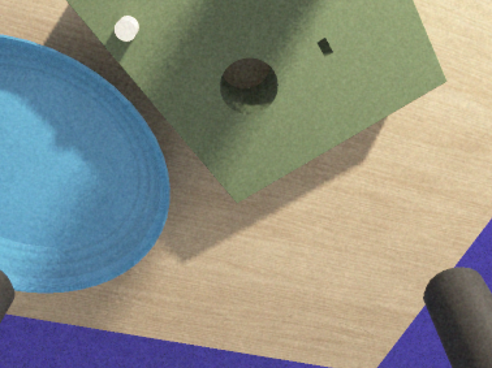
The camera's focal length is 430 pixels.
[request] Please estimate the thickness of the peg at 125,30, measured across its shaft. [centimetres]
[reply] 1.3
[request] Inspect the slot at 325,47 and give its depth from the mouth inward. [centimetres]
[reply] 0.7
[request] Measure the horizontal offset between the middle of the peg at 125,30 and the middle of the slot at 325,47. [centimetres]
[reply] 13.0
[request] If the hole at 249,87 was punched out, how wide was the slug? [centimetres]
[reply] 4.1
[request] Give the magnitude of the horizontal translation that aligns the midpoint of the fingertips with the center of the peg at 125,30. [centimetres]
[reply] 6.1
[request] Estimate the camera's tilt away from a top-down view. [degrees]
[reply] 32
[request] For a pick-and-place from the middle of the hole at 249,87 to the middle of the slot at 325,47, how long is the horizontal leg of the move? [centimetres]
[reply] 5.8
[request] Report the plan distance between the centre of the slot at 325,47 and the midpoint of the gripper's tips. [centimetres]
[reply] 7.2
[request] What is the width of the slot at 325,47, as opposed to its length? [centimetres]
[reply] 0.7
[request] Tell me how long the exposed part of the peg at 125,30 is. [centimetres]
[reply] 1.2
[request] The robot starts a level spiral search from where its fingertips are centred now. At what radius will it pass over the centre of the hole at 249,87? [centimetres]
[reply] 2.9
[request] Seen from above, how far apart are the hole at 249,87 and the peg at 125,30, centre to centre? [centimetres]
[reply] 8.8
